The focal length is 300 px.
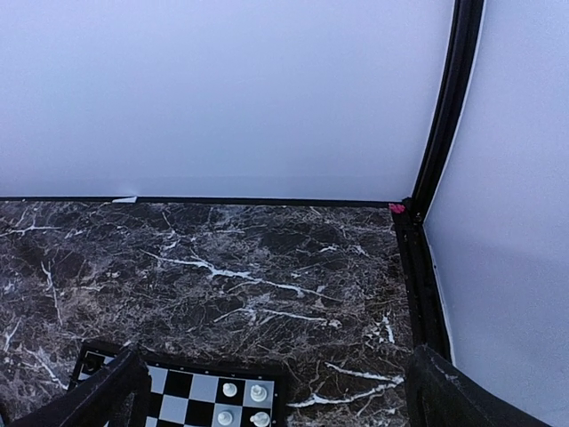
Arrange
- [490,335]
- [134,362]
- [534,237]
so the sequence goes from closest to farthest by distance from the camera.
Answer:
[134,362]
[534,237]
[490,335]

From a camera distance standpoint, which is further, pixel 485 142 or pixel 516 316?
pixel 485 142

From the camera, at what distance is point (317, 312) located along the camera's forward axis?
0.385 meters

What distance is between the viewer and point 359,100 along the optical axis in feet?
1.365

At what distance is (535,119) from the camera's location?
212 mm

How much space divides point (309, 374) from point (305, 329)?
6.1 centimetres

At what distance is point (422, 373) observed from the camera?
8.2 cm

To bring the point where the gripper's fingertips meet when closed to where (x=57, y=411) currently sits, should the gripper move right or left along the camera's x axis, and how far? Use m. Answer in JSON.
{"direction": "left", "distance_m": 0.055}

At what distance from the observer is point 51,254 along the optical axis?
0.478m

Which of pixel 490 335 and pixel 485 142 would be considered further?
pixel 485 142

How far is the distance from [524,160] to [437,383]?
0.282 meters

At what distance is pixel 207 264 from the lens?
45.2 centimetres

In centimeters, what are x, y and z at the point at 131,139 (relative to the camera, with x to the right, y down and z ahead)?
(-26.3, -13.5, 50.0)

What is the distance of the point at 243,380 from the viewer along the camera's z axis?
31.1 centimetres

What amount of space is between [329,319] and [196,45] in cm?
41.7

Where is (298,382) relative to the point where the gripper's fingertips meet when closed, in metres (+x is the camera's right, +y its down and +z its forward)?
(0.025, 0.146, 0.226)

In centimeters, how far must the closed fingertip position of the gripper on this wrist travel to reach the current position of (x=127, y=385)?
5.0

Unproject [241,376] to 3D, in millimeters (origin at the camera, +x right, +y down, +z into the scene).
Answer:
(-40, 186, 314)

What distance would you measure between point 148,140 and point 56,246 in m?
0.282

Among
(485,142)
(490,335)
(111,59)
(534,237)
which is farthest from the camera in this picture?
(111,59)

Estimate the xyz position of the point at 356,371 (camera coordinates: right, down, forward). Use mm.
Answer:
(95, 188, 324)

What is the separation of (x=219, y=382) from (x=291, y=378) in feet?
0.277

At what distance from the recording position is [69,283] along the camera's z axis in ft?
1.415

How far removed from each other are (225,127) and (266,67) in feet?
0.403

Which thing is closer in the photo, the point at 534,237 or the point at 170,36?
the point at 534,237

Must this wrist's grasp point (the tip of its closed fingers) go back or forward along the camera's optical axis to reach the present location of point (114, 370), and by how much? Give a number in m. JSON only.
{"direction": "back", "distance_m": 0.019}

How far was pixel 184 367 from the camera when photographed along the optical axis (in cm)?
32.3
